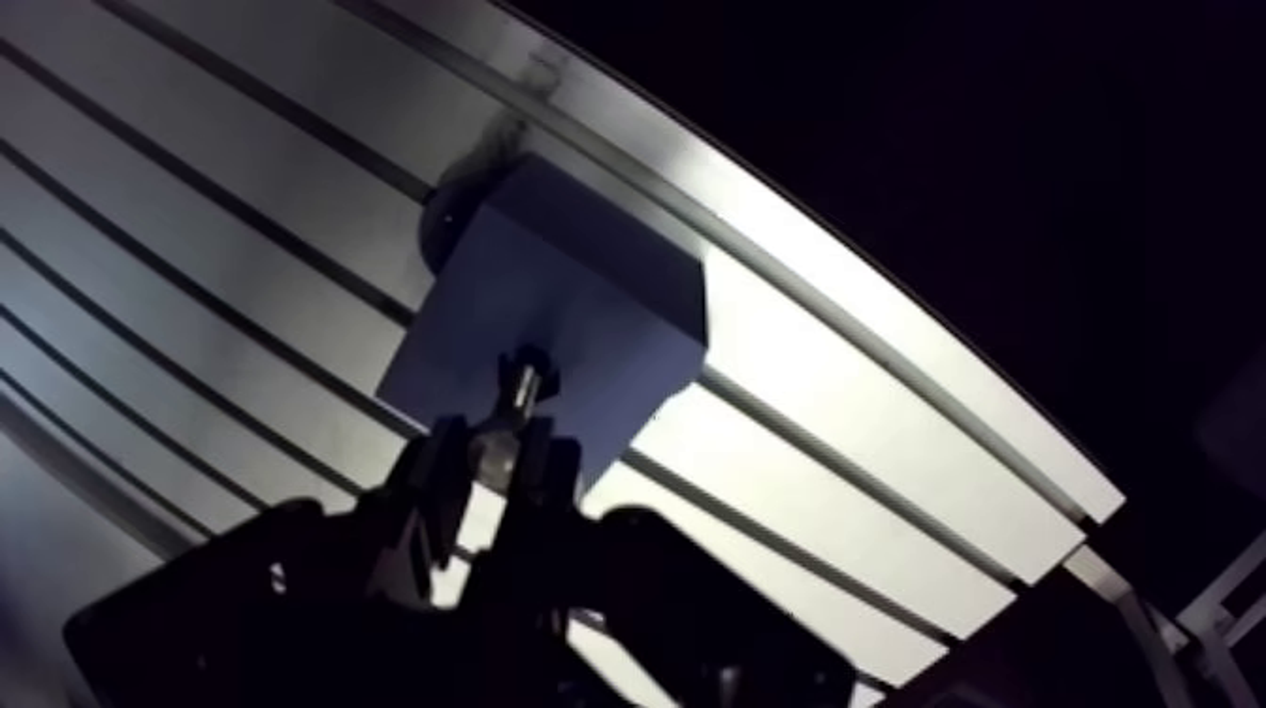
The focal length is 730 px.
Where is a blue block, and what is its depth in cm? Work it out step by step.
Location: (564, 281)
Opposite edges: (443, 268), (664, 398)
Size in the image = √((664 - 443)² + (398 - 268)²) = 256 px
Real size ≈ 7.3 cm
Depth = focal length × real size / size in the image = 730 × 7.3 / 256 = 20.8 cm
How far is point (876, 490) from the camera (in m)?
0.312
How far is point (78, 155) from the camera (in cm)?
25.5
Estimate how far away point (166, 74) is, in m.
0.237
